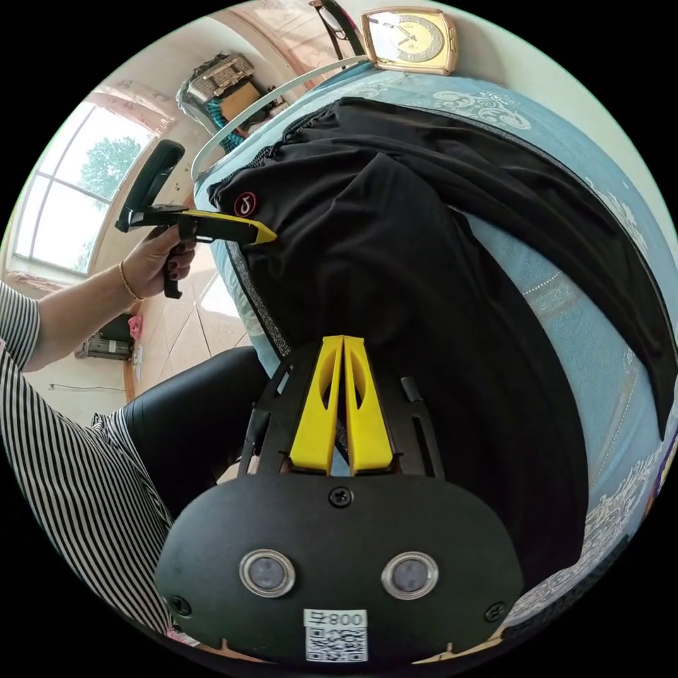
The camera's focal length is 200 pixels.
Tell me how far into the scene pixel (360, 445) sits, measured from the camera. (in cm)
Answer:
The camera is 6 centimetres from pixel (360, 445).
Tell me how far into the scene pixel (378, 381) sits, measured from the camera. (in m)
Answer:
0.09 metres from the camera.
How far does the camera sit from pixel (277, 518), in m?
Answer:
0.04 metres, roughly.
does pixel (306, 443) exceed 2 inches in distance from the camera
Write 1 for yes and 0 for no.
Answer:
1
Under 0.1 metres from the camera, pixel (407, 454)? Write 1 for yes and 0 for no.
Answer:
1
